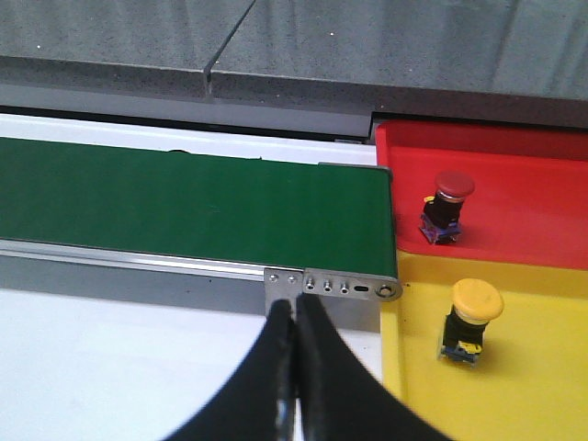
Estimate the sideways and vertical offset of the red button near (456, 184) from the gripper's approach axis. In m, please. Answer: 0.156 metres to the right, 0.061 metres down
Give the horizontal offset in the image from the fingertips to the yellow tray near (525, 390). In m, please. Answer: 0.184 metres to the right
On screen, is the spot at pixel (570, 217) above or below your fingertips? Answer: above
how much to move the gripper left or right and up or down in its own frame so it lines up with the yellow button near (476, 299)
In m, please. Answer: 0.135 metres to the right, 0.112 metres down
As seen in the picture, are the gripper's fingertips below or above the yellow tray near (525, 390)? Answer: above
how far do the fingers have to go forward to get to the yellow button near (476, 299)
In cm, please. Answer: 20.0 centimetres
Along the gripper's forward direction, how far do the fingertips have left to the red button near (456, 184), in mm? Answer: 328 millimetres
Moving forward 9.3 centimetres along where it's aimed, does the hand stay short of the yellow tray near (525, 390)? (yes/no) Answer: yes
